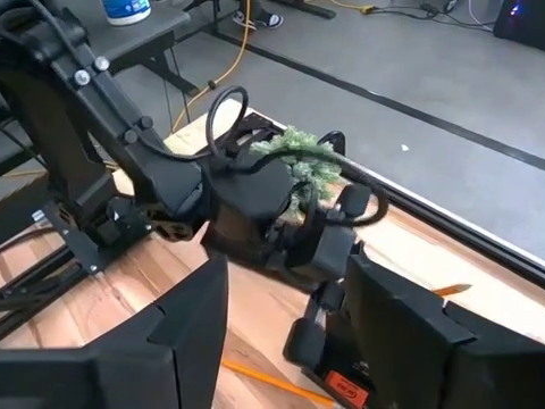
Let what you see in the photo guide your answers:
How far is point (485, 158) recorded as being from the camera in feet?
5.65

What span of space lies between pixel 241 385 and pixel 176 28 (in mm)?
828

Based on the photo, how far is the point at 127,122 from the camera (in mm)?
335

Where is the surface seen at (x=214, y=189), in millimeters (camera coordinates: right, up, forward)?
(-52, 13, 322)

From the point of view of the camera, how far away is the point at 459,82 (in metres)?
2.13

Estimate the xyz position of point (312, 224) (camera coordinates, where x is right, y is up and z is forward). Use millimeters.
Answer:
(37, -19, 347)

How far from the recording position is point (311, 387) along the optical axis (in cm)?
44.5

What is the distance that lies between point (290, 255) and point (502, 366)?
0.30 metres

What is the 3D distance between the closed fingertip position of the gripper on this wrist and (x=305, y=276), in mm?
240

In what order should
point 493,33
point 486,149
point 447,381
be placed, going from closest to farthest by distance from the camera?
1. point 447,381
2. point 486,149
3. point 493,33

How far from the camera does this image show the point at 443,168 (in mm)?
1710

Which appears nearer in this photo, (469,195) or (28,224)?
(28,224)

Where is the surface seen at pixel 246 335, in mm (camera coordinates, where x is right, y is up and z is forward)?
(-35, -177, 495)

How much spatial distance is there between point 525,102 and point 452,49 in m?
0.64

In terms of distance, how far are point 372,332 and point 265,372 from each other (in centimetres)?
41.7

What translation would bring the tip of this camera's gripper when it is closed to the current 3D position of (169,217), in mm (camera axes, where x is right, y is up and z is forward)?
(-109, 6, 252)

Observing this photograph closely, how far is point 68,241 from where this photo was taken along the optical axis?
0.60 meters

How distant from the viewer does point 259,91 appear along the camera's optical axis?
7.540ft

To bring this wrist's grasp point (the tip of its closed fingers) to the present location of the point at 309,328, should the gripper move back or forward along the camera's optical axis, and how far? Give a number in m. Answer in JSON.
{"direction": "forward", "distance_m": 0.218}

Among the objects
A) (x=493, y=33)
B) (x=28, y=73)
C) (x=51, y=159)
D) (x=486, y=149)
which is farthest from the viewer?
(x=493, y=33)

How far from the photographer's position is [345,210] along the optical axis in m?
0.34

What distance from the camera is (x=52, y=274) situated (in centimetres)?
58.3

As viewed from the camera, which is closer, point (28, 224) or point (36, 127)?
point (36, 127)

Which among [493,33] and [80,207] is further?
[493,33]

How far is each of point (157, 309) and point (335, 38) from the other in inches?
114.33

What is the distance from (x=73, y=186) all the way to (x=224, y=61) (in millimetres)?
2381

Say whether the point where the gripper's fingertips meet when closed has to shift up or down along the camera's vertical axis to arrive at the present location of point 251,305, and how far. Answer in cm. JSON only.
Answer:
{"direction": "down", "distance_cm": 12.4}
